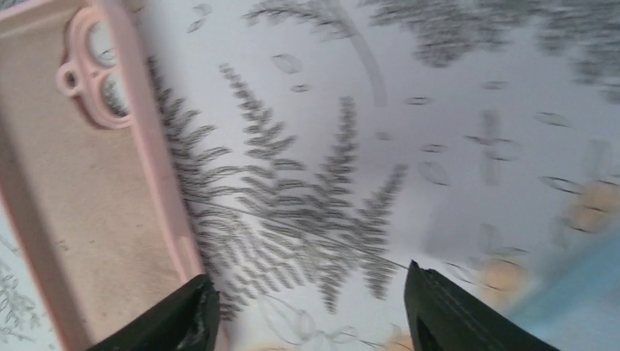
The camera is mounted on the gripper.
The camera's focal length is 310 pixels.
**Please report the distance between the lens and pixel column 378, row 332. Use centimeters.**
Approximately 11.7 cm.

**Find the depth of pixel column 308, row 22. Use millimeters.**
The depth is 98 mm.

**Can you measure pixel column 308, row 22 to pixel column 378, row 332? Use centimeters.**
About 11.1 cm, straight-line.

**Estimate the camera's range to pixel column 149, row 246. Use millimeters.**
126 mm, roughly.

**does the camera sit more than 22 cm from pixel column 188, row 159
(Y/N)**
N

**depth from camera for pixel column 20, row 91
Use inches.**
I'd estimate 4.8 in.

